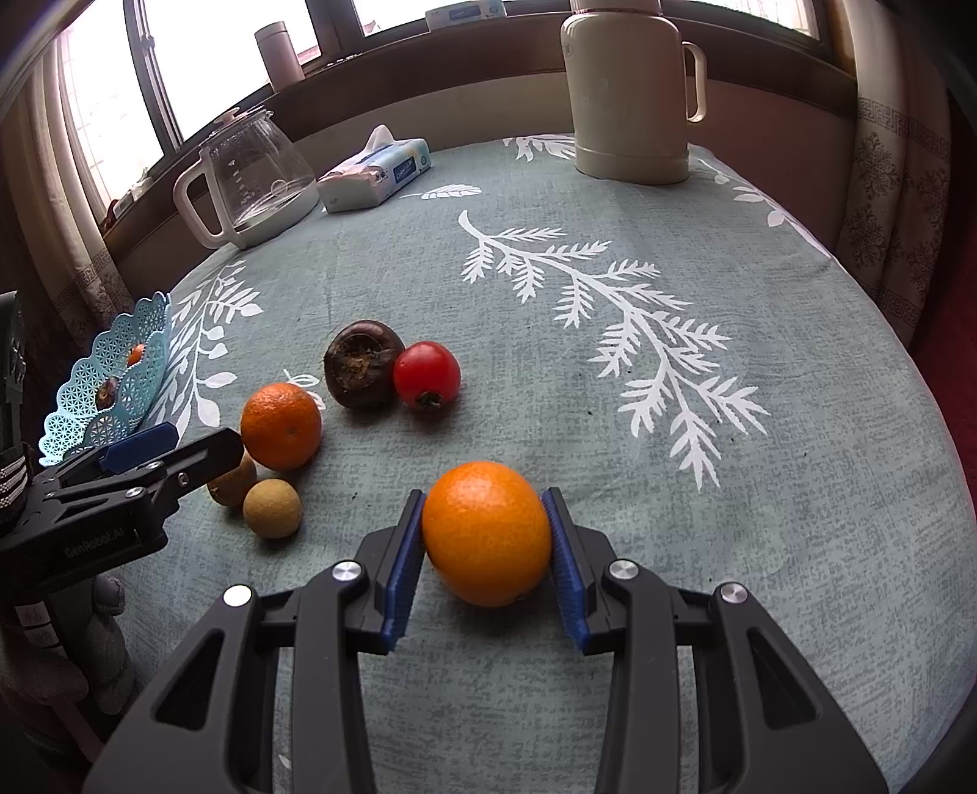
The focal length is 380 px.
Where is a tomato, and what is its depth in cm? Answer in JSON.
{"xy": [426, 374], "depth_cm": 15.2}
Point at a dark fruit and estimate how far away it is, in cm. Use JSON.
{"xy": [362, 371], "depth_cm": 16.5}
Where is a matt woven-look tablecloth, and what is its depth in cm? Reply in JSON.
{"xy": [794, 489], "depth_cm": 10.2}
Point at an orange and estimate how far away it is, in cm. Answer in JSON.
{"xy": [487, 532], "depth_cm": 9.1}
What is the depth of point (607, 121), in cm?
26.4
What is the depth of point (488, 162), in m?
0.391
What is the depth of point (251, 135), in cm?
33.0
